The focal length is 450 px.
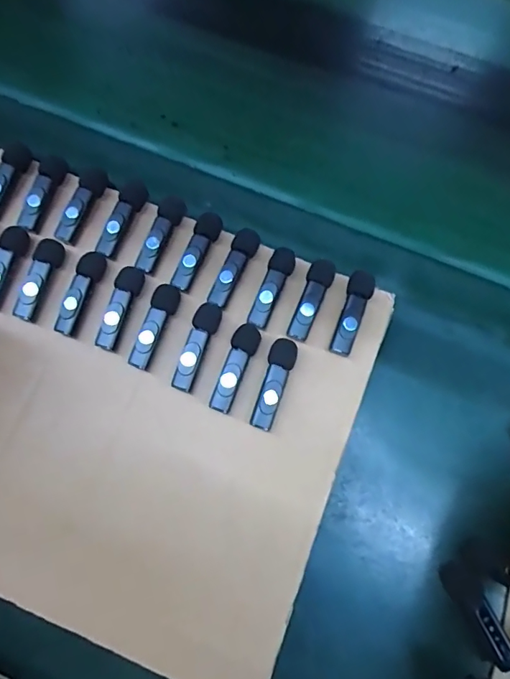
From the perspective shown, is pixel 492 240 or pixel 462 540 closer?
pixel 462 540

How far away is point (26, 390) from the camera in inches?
13.14

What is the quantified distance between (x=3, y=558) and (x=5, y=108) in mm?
396

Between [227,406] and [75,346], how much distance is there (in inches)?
4.79

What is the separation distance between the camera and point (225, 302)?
1.116 ft

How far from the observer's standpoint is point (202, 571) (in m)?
0.308

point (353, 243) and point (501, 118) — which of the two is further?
point (501, 118)

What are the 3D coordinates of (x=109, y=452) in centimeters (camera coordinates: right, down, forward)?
(-10.5, 8.2, 32.8)

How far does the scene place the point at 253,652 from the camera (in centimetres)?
28.6

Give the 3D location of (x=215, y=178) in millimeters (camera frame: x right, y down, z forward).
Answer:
(-36, -146, 411)

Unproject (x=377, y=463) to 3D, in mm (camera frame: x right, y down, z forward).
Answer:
(92, 93, 341)

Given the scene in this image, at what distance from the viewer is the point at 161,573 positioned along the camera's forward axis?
1.016ft

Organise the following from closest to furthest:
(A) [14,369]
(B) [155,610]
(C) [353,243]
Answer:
(B) [155,610]
(A) [14,369]
(C) [353,243]

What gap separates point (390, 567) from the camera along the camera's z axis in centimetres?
32.2

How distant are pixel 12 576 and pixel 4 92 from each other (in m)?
0.429

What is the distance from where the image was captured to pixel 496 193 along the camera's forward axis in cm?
41.5

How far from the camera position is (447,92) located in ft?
1.456

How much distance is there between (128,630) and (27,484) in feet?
0.393

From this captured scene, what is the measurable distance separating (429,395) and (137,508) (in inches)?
9.12

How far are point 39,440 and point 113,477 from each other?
6.0cm

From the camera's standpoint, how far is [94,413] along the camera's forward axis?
1.090 feet

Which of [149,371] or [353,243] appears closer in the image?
[149,371]

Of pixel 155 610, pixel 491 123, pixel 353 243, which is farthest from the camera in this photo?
pixel 491 123
